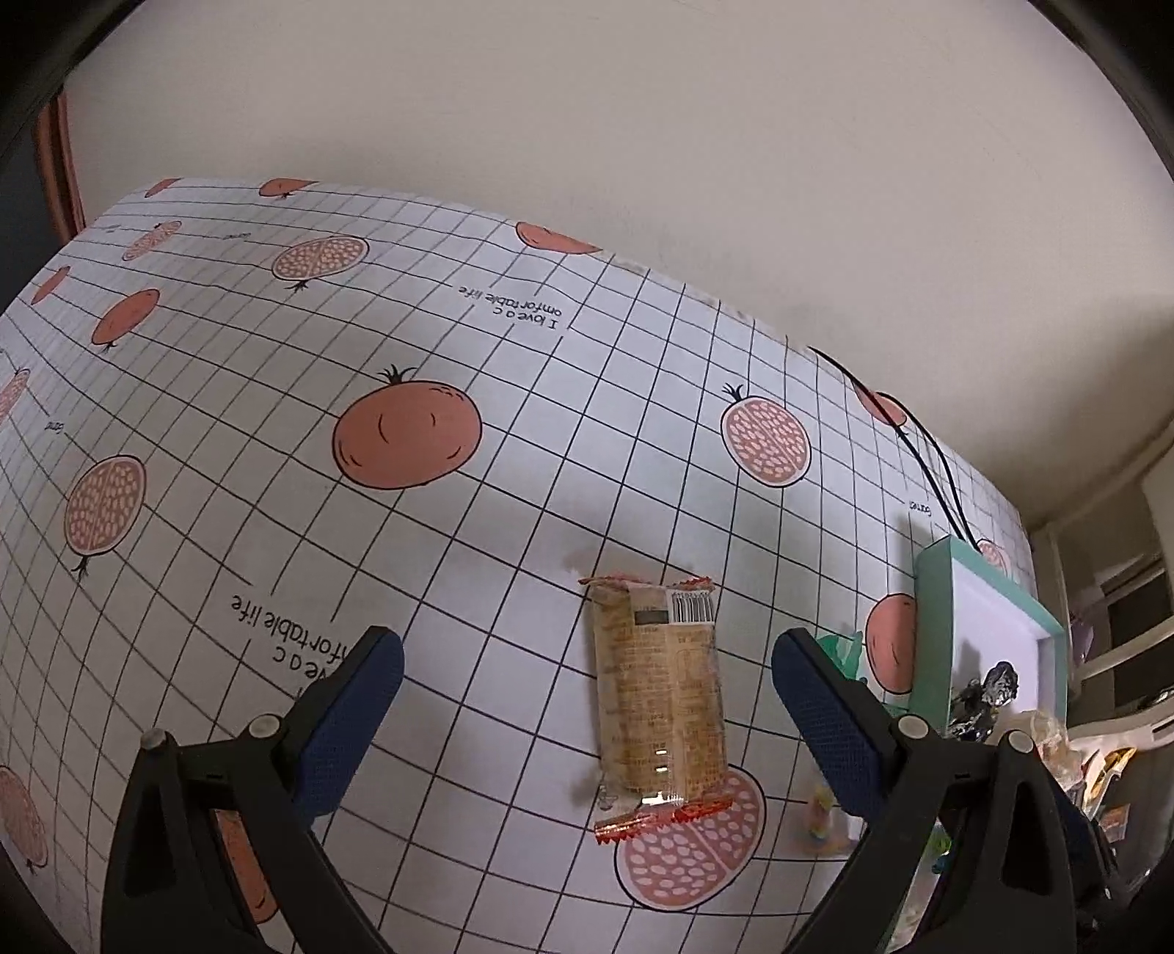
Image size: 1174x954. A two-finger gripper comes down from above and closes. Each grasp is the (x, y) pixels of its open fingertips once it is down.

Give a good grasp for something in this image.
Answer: [[571, 707], [725, 699]]

